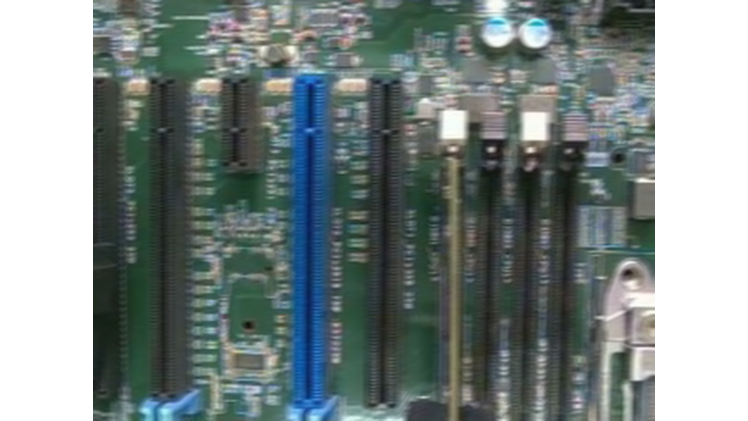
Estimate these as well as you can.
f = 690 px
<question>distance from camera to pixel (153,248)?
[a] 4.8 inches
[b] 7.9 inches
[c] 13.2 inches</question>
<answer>b</answer>
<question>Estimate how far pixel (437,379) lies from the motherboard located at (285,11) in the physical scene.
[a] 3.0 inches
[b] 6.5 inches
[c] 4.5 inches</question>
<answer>c</answer>
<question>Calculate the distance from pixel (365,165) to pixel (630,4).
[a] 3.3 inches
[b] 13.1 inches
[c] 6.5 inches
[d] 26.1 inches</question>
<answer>a</answer>
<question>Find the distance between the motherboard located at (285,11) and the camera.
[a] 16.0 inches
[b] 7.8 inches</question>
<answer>b</answer>
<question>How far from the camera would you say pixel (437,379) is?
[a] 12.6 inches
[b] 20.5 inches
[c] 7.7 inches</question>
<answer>c</answer>
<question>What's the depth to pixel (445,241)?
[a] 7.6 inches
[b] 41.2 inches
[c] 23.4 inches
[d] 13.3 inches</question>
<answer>a</answer>
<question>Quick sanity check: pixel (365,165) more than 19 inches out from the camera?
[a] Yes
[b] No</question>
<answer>b</answer>
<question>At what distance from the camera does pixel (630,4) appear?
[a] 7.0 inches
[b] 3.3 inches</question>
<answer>a</answer>
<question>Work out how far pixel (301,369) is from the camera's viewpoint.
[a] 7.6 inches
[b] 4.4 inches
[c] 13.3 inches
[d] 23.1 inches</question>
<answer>a</answer>
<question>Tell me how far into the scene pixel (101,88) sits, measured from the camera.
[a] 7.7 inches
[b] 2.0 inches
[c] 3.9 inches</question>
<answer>a</answer>
